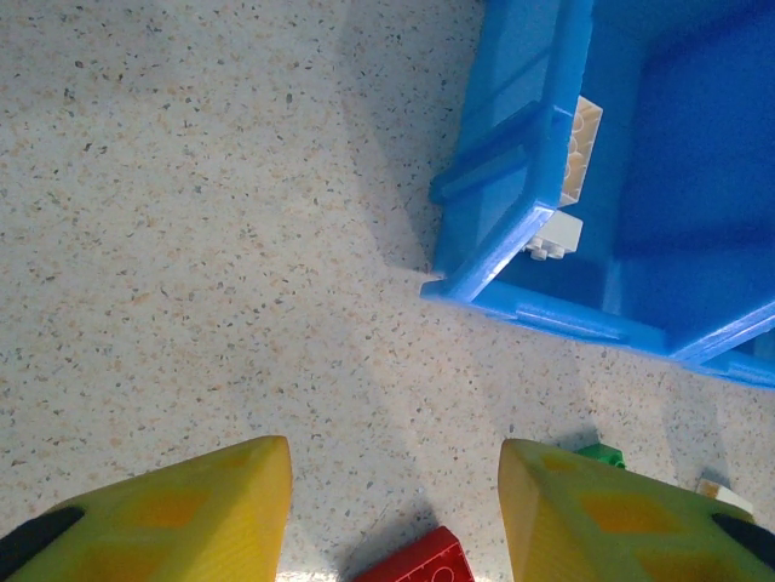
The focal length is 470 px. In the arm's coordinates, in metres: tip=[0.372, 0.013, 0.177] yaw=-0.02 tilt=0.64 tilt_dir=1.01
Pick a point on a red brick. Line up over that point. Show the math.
Red brick: at (418, 560)
Going straight down, the gripper lands at: (282, 375)
Gap right in the image ≈ 0.070 m
Gap up in the image ≈ -0.099 m
Image right, in the arm's axes = (cos(yaw), sin(yaw)) = (cos(-0.02), sin(-0.02)) = (1.000, -0.020)
Image up, in the arm's axes = (-sin(yaw), cos(yaw)) = (0.020, 1.000)
Move = gap right × image right + gap up × image up = 0.070 × (1.000, -0.020) + (-0.099) × (0.020, 1.000) = (0.068, -0.100) m
Goal = tip + move = (0.372, 0.013) + (0.068, -0.100) = (0.440, -0.087) m
Distance to move = √(0.068² + (-0.100)²) = 0.121 m
Lined up before the move (within 0.02 m)? 0.121 ≥ 0.02, so no
